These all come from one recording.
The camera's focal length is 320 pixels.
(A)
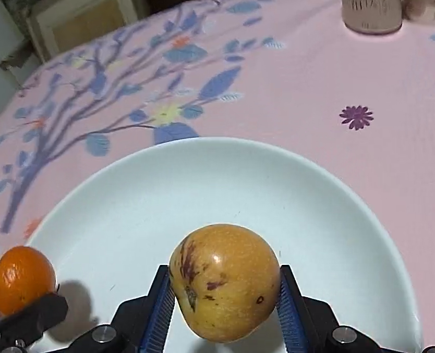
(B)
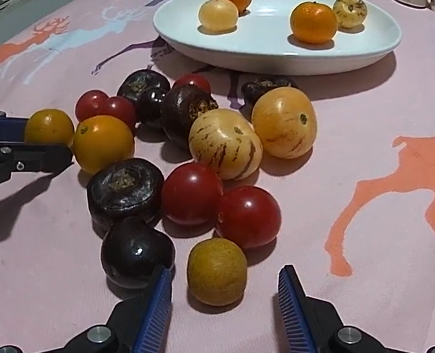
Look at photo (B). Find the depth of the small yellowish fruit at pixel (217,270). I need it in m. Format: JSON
{"estimate_m": 0.121}
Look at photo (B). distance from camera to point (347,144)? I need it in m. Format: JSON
{"estimate_m": 0.196}
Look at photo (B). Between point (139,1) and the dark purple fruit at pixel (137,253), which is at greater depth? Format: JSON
{"estimate": "point (139,1)"}
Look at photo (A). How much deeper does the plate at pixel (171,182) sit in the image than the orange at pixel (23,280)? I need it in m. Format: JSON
{"estimate_m": 0.075}
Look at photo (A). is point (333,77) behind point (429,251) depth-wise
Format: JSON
{"estimate": true}
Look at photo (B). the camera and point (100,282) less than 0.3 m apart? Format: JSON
{"estimate": true}
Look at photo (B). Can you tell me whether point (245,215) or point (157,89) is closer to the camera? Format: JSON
{"estimate": "point (245,215)"}
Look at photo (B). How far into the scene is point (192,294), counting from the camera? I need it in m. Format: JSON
{"estimate_m": 0.135}
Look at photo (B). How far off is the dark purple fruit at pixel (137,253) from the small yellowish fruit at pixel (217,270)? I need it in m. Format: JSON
{"estimate_m": 0.035}
